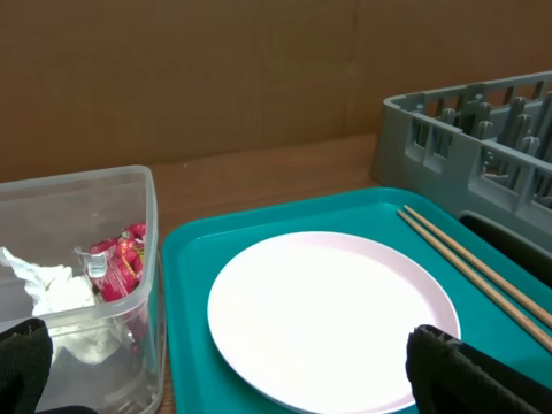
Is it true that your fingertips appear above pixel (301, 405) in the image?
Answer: yes
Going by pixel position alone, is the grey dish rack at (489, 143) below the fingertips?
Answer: no
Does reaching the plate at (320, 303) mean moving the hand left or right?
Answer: right
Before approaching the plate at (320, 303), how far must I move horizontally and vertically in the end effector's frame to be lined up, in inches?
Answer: right 2.9 in and down 5.3 in
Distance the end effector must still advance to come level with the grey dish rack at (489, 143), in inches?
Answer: roughly 10.3 in
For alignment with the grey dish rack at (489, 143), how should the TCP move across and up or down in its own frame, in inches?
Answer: right 9.3 in and down 0.9 in
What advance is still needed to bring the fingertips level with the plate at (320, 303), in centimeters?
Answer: roughly 17.3 cm
